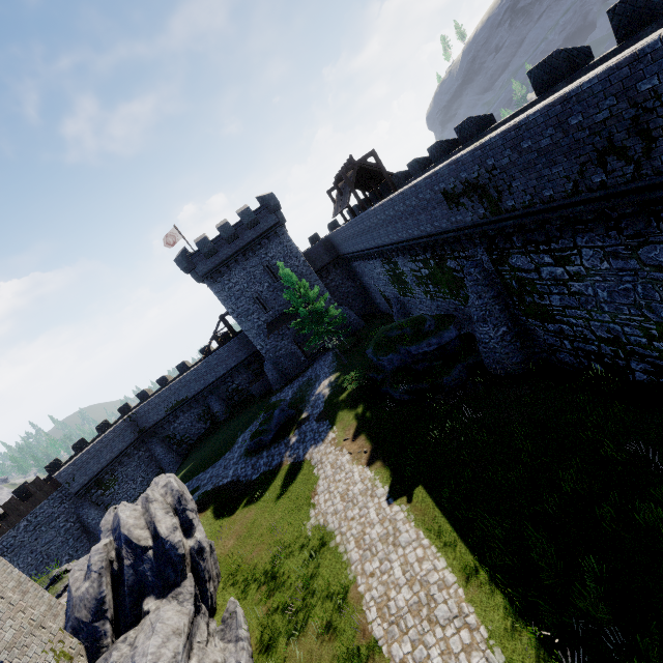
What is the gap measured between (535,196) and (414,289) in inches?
606

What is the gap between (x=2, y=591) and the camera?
9422 mm

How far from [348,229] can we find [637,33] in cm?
2076

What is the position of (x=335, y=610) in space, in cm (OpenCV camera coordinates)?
(13, 963, 1143)

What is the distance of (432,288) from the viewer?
73.0 ft

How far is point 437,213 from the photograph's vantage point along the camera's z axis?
15.1 metres

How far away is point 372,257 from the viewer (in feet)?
96.3

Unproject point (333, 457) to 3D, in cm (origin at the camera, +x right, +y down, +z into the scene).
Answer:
(9, 734, 1933)

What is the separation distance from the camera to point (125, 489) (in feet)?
118

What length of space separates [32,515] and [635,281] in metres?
45.7

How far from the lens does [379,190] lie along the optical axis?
1198 inches

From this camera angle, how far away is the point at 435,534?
11883mm

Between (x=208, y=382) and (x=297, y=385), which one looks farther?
(x=208, y=382)

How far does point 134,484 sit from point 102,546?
29.7 m

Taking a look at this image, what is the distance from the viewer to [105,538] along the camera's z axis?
42.5 ft

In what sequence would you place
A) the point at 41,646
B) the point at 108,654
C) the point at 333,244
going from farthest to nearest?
the point at 333,244, the point at 108,654, the point at 41,646

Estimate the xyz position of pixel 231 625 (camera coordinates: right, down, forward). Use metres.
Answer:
(-3.66, 10.74, 12.12)

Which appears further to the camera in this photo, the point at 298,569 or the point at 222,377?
the point at 222,377

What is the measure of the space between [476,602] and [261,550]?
400 inches

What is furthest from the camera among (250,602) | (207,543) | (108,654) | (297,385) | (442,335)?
(297,385)

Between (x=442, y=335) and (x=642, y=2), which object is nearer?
(x=642, y=2)

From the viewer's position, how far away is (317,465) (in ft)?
64.5

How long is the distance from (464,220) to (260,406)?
27.3m
